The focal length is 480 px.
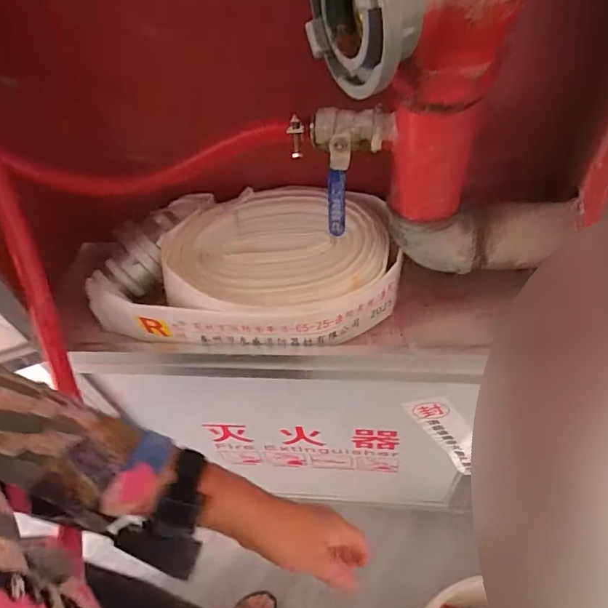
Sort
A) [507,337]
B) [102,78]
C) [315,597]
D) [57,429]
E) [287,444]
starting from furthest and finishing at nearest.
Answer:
[315,597] > [287,444] > [507,337] > [102,78] > [57,429]

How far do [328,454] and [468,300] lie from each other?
0.407 m

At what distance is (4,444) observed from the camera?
0.318 meters

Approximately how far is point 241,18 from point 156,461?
348 millimetres

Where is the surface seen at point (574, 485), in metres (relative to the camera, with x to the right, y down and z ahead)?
(0.438, 0.296, 0.721)

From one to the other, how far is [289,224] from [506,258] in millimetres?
269

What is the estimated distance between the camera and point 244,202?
65.4 cm

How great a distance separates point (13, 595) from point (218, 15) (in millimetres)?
401

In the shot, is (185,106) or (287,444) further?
(287,444)

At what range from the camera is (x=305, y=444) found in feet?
2.802

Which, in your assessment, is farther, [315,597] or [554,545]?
[315,597]

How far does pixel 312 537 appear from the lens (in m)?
0.388

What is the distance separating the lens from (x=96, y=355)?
64.7 cm

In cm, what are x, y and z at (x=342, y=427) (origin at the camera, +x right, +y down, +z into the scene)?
(6.7, 21.3, 78.7)

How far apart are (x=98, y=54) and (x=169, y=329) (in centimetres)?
30.3

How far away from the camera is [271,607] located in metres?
1.014

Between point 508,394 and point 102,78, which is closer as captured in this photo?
point 102,78

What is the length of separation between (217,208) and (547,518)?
71.2 centimetres

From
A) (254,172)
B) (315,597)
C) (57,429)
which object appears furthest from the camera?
(315,597)

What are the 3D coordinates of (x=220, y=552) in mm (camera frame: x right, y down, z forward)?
(-202, 609, 1112)

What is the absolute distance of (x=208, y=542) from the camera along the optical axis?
1.126m

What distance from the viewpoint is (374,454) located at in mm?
849

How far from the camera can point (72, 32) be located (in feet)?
1.424
